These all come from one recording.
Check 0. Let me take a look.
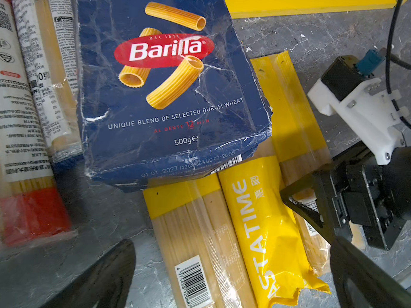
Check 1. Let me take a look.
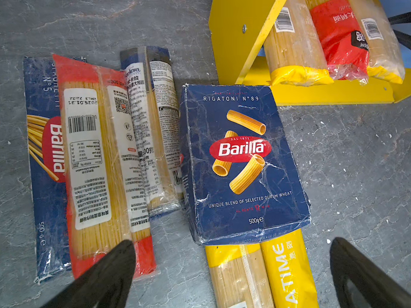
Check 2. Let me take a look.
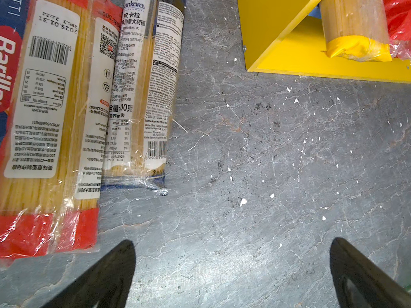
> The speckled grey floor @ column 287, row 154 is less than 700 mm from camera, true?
yes
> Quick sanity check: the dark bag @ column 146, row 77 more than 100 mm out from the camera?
yes
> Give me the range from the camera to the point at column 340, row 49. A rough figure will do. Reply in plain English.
Looking through the camera, the point at column 340, row 49 is about 167 mm away.
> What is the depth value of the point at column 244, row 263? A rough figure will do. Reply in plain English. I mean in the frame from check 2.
Measured from the camera, the point at column 244, row 263 is 296 mm away.
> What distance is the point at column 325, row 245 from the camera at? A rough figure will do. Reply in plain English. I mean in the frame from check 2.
Looking through the camera, the point at column 325, row 245 is about 333 mm away.
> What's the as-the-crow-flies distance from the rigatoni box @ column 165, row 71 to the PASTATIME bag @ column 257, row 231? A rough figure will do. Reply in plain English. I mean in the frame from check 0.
The direct distance between the rigatoni box @ column 165, row 71 and the PASTATIME bag @ column 257, row 231 works out to 168 mm.
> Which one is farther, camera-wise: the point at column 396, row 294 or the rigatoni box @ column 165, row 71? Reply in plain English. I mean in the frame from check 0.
Of the two, the point at column 396, row 294 and the rigatoni box @ column 165, row 71, the farther is the rigatoni box @ column 165, row 71.
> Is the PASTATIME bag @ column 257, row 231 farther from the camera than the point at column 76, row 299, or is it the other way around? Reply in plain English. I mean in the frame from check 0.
Comparing the PASTATIME bag @ column 257, row 231 with the point at column 76, row 299, the object at greater depth is the PASTATIME bag @ column 257, row 231.
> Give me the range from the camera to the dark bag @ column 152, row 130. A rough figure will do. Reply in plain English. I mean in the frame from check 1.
The dark bag @ column 152, row 130 has a depth from the camera of 306 mm.
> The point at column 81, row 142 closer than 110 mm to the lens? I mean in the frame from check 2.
no
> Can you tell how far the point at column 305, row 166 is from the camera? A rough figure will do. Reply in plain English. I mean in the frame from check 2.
From the lens, the point at column 305, row 166 is about 338 mm away.
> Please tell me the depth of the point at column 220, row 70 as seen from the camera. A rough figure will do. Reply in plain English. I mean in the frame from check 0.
The camera sees the point at column 220, row 70 at a depth of 180 mm.
